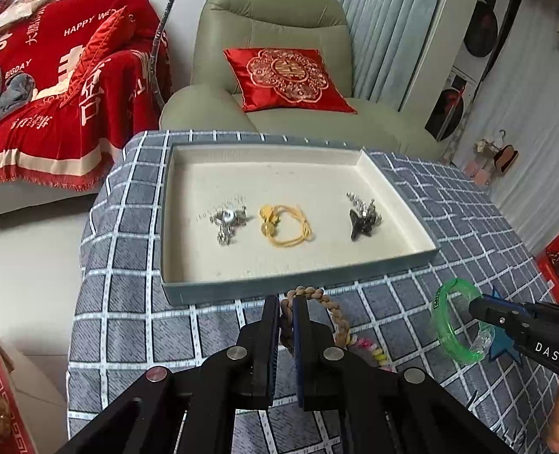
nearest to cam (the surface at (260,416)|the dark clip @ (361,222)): surface at (260,416)
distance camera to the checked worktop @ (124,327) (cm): 17
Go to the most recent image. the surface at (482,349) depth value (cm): 15
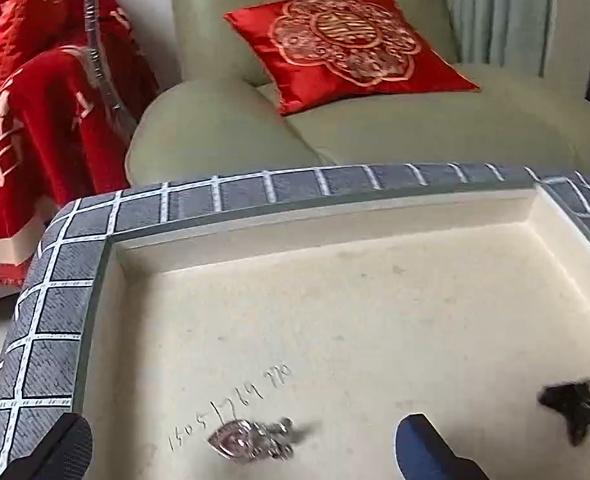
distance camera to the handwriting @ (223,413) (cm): 16
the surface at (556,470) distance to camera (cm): 13
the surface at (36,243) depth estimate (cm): 62
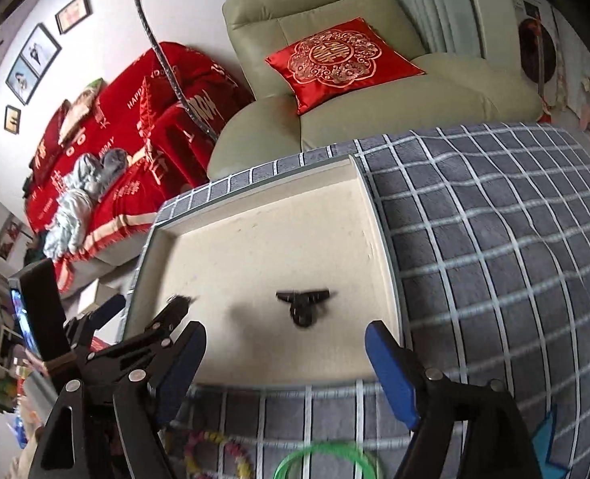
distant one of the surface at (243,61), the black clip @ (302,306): surface at (243,61)
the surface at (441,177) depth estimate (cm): 23
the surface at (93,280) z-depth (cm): 125
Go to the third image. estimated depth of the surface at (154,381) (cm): 6
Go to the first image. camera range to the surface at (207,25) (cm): 84
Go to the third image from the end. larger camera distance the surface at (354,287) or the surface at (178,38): surface at (178,38)
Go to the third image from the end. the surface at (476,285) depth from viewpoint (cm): 28
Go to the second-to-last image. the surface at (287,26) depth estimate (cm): 75
